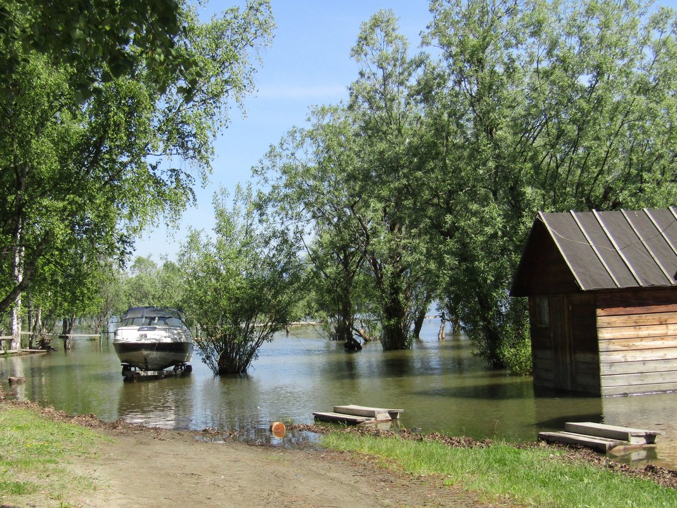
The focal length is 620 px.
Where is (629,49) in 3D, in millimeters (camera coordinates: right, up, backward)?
(11513, 8069, -24396)

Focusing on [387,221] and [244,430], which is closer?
[244,430]

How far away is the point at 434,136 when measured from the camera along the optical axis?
26.0 metres

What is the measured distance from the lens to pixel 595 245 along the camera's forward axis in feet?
55.4

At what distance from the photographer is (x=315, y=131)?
121 feet

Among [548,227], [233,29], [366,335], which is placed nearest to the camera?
[548,227]

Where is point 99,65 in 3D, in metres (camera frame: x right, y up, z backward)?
(-6.03, 4.77, -15.50)

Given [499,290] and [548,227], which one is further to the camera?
[499,290]

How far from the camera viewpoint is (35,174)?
18.5 meters

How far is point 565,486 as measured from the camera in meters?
7.80

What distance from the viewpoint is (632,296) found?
16.3 meters

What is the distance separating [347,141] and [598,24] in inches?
630

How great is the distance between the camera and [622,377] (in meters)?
16.1

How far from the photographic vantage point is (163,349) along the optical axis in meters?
27.9

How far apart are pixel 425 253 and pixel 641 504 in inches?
730

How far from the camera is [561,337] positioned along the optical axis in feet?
57.7

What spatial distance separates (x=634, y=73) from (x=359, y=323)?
82.5 feet

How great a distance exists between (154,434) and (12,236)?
953 centimetres

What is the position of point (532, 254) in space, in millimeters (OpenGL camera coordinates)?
(5834, -19, -18574)

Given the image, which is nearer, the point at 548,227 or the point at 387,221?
the point at 548,227

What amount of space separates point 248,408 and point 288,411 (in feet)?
4.73

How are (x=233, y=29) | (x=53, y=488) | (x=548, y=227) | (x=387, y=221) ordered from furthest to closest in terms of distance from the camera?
(x=387, y=221) > (x=233, y=29) > (x=548, y=227) > (x=53, y=488)

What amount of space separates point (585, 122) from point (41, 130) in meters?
18.5
